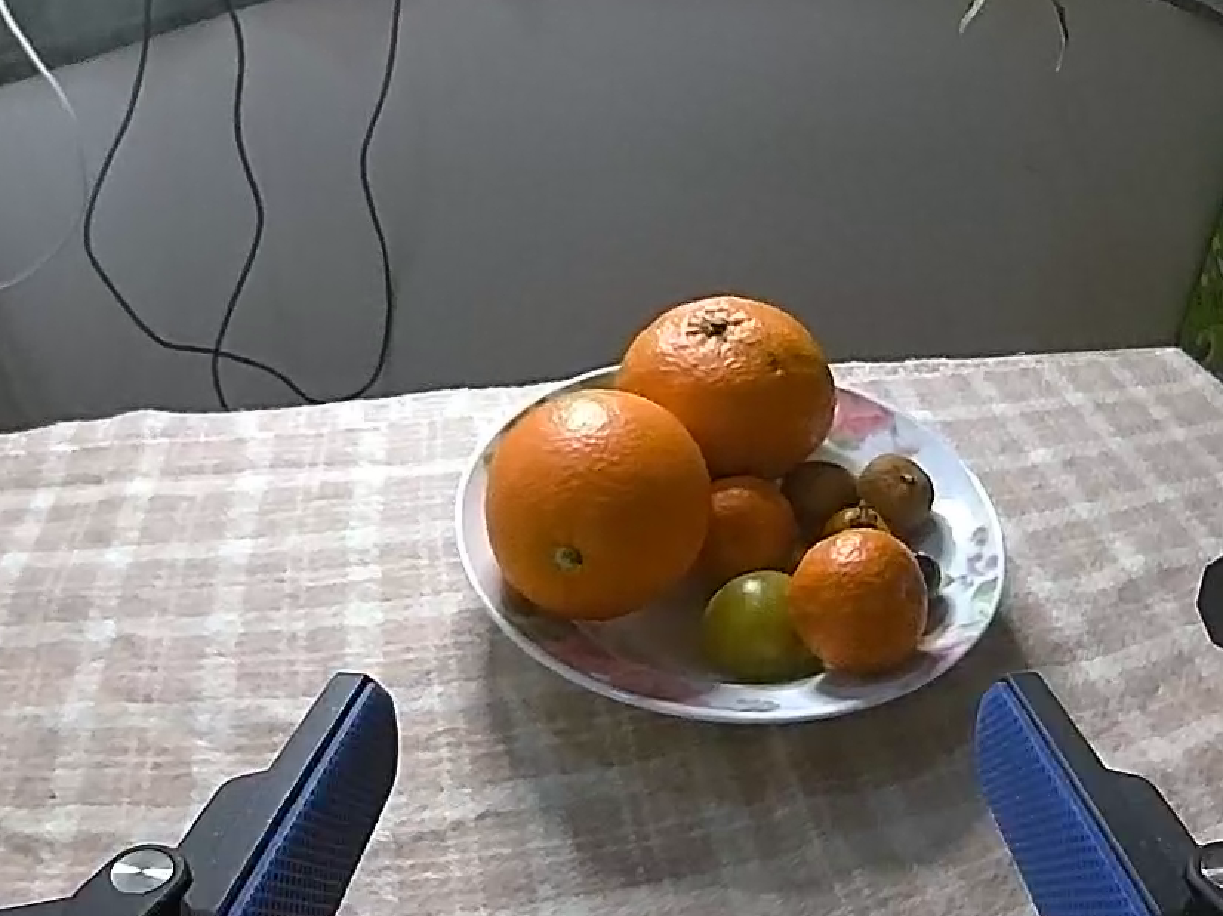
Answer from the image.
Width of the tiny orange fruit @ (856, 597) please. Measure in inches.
Around 1.4 in.
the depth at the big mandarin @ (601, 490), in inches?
Around 9.0 in.
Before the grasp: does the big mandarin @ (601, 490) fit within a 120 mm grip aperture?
Yes.
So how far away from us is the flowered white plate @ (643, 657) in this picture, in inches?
Around 9.8 in.
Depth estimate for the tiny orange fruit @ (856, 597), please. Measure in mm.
Around 229 mm.
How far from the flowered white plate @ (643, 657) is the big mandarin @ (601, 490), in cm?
Around 5.3 cm.
